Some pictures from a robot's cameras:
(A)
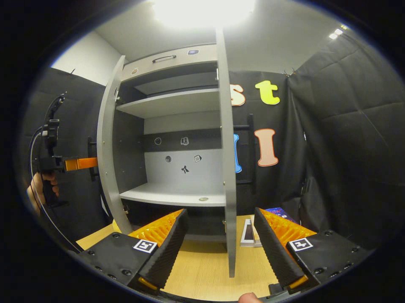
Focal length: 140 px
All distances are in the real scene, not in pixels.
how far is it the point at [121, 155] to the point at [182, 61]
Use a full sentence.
The distance from the point at [121, 155] to the point at [182, 61] is 55.2 cm.
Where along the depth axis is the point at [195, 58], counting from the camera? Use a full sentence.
The point at [195, 58] appears at a camera distance of 44.0 cm.
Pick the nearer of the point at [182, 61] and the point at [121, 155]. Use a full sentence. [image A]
Between the point at [182, 61] and the point at [121, 155], the lens is nearest to the point at [182, 61].
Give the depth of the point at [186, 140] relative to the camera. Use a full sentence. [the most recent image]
In camera coordinates, the point at [186, 140] has a depth of 72.5 cm.
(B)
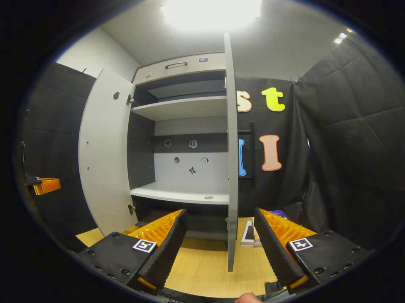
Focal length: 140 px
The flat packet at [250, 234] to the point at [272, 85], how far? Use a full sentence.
The distance from the flat packet at [250, 234] to the point at [272, 85] is 139.4 cm.
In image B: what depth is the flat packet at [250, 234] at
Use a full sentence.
From the look of it, the flat packet at [250, 234] is 60.2 cm from the camera.
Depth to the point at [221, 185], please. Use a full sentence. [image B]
The range from the camera to the point at [221, 185] is 72.0 cm.
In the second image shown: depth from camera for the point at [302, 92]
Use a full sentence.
The range from the camera to the point at [302, 92] is 80.7 cm.
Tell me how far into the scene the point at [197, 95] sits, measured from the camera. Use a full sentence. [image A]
The distance from the camera to the point at [197, 95] is 48.1 cm.
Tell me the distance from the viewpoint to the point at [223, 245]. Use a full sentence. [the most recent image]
The distance between the camera and the point at [223, 245] comes out to 53.0 cm.
